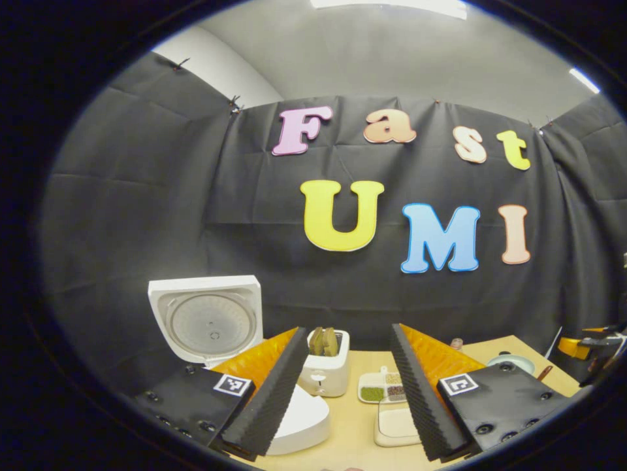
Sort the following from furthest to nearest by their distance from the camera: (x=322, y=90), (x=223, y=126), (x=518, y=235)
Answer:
1. (x=322, y=90)
2. (x=223, y=126)
3. (x=518, y=235)

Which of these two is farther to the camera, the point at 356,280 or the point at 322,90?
the point at 322,90

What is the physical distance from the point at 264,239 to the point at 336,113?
33.80 inches

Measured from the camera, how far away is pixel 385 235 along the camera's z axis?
0.87 m

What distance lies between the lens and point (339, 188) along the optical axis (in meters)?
0.93

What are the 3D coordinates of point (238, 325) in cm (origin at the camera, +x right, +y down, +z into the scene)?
(-20.3, 25.7, 46.8)

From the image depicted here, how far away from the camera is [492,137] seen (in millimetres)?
710

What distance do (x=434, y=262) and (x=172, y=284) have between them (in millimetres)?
950

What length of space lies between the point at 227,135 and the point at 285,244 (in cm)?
89.0

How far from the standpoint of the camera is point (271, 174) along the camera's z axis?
1.02 m

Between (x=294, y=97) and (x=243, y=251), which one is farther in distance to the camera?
(x=294, y=97)

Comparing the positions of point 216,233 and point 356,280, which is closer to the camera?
point 356,280

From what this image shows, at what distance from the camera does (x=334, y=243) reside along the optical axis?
91.6 centimetres

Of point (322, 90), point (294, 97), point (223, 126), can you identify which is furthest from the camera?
point (294, 97)

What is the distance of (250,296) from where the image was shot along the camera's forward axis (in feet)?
1.54

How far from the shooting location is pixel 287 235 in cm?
97.0

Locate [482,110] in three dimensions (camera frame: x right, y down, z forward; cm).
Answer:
(96.8, -88.4, 71.6)

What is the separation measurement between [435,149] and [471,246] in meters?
0.57

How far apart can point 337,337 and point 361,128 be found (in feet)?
3.56

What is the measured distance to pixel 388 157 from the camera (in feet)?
2.90

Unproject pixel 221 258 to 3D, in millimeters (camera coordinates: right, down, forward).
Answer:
(-488, 134, 1019)

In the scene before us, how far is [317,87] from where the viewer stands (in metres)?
2.09

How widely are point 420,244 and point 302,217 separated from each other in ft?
1.82
